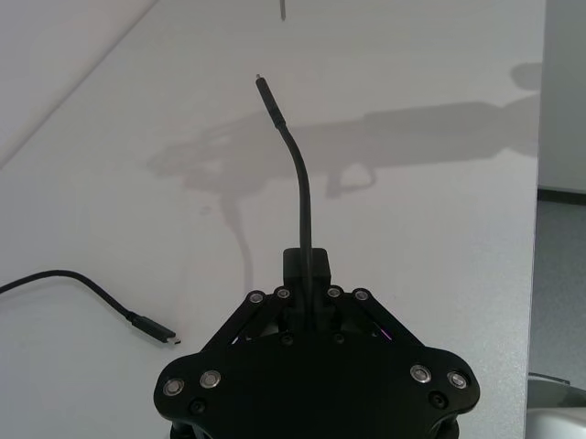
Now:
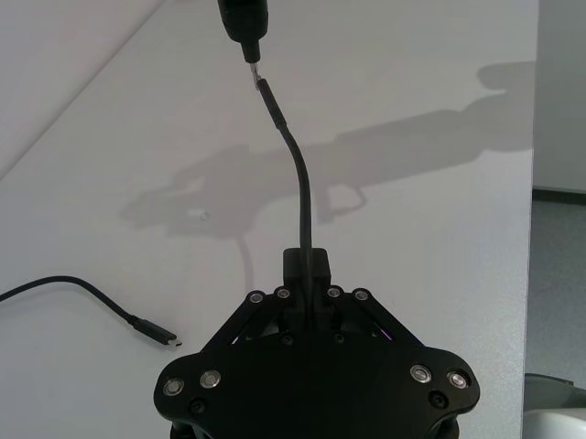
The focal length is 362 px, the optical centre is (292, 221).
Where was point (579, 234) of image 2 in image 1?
[578, 234]
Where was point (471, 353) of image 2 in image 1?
[473, 353]
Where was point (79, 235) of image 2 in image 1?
[77, 230]
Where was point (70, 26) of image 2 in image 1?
[70, 17]
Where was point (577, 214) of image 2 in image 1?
[576, 214]
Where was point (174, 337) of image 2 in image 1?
[173, 335]
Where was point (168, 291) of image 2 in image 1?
[167, 287]
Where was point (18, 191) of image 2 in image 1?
[16, 184]
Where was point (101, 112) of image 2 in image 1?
[100, 106]
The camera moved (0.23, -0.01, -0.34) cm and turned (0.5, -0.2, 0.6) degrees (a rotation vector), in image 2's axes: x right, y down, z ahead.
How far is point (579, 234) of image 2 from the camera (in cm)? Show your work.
Match in image 1: (578, 234)
Lens distortion: small
Corrected for the turn = (578, 234) rotated by (-0.5, 0.2, -0.6) degrees = (580, 234)
Disparity in x = 580 - 579 = 1 px, too small to triangulate
Estimated depth ≈ 114.3 cm
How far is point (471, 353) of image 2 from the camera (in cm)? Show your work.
Match in image 1: (473, 353)
Lens distortion: small
Corrected for the turn = (473, 353) rotated by (-0.5, 0.2, -0.6) degrees = (477, 355)
Disparity in x = 477 - 471 = 6 px, too small to triangulate
Estimated depth ≈ 21.9 cm
